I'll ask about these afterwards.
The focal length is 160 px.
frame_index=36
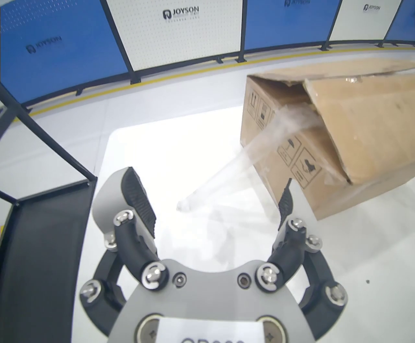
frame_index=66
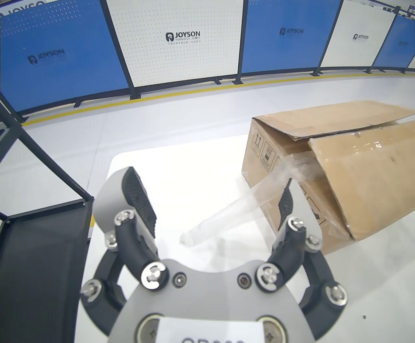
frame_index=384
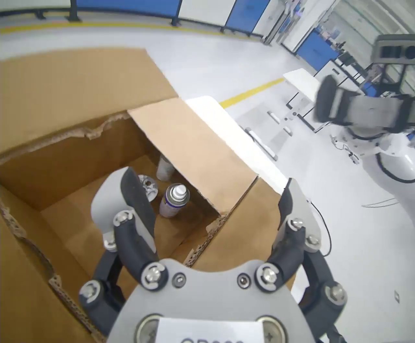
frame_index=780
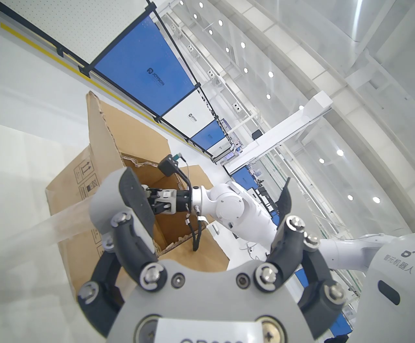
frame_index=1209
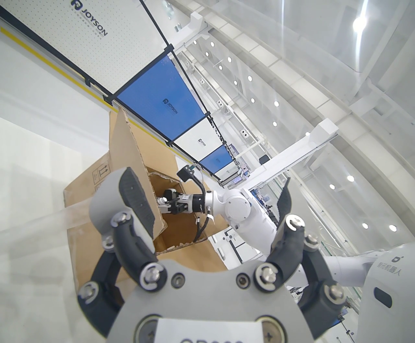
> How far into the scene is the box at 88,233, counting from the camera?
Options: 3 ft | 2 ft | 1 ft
1 ft
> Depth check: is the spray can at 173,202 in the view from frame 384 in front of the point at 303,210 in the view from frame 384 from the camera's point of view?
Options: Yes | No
No
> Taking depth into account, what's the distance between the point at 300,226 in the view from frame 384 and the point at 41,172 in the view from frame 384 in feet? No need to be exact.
1 ft.
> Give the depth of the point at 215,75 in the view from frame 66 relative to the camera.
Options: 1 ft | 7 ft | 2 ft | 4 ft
7 ft
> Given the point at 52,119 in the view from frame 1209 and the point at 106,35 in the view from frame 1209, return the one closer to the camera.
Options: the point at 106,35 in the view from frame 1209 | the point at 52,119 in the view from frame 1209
the point at 52,119 in the view from frame 1209
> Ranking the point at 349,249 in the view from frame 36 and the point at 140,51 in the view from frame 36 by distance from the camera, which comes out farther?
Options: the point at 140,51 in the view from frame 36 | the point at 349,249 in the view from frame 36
the point at 140,51 in the view from frame 36
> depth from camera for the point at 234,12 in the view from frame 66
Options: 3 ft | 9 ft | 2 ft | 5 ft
5 ft
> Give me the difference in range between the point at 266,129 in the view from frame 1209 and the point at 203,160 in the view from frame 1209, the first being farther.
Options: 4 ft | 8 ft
8 ft
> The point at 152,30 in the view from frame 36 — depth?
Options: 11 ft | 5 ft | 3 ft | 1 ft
5 ft
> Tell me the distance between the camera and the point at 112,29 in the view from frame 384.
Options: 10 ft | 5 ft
5 ft
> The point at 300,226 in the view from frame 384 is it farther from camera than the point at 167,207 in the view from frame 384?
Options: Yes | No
No
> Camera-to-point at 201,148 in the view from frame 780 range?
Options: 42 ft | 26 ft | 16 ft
16 ft
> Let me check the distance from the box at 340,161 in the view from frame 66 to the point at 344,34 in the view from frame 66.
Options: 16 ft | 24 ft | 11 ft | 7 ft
11 ft
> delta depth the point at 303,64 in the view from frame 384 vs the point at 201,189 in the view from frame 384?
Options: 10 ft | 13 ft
13 ft
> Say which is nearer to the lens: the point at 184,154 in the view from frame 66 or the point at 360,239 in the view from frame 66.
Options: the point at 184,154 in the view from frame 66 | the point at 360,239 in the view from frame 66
the point at 360,239 in the view from frame 66
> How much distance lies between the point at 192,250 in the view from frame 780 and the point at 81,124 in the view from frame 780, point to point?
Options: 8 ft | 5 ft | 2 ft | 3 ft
5 ft
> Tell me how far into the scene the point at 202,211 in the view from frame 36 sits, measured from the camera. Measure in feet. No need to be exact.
1 ft.
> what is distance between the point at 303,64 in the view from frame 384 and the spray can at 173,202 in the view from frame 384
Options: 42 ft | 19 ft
19 ft
